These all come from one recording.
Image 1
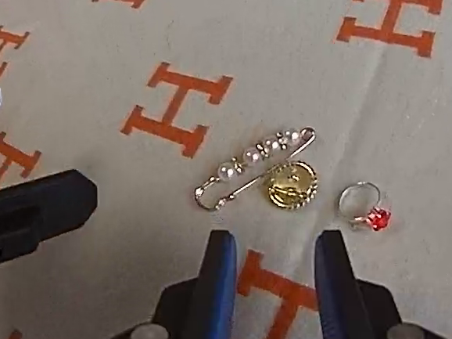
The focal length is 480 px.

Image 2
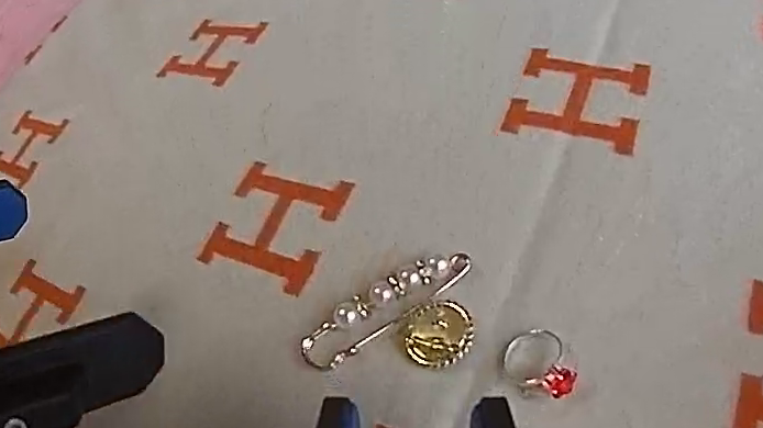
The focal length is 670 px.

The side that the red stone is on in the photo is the right.
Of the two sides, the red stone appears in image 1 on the right.
